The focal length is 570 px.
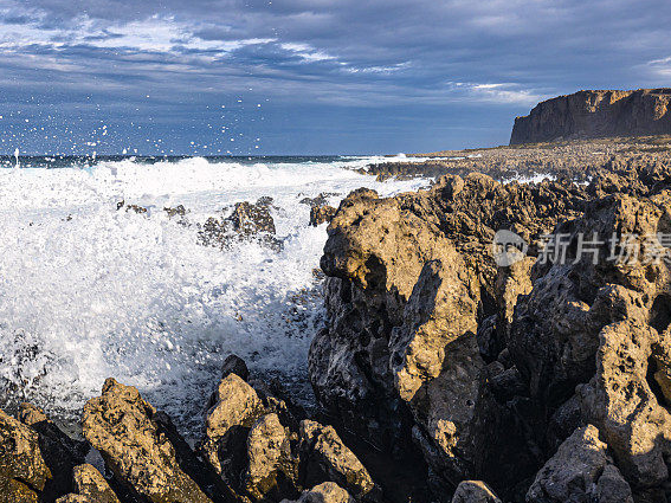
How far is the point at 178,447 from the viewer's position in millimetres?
5200

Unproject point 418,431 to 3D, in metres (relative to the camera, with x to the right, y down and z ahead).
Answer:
(0.73, 1.60, 5.18)

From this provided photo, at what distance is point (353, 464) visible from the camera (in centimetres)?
483

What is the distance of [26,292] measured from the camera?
864 cm

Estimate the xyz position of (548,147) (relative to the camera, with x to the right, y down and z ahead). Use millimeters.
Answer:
(24110, -11893, 67722)

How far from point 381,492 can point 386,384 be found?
1202 mm

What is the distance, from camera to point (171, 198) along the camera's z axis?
2321 centimetres

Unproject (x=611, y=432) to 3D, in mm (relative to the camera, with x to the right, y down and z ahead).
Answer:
(1897, 1255, 4169)

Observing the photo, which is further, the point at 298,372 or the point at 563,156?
the point at 563,156

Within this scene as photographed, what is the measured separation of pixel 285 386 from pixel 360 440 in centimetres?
161

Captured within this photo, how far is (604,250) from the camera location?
208 inches

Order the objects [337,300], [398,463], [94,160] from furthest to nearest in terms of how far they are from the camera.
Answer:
[94,160], [337,300], [398,463]

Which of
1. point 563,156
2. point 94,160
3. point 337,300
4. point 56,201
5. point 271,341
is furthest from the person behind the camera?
point 94,160

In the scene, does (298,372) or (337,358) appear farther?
(298,372)

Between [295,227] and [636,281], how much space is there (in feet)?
30.9

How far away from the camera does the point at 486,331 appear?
22.8 ft

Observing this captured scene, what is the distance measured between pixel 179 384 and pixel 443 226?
5198mm

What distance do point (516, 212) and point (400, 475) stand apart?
6633 mm

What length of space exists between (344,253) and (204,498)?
2.75m

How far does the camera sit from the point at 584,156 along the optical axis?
112 feet

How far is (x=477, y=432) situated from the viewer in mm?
4897

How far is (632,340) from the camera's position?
4583mm

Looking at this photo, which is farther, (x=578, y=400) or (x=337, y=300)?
(x=337, y=300)
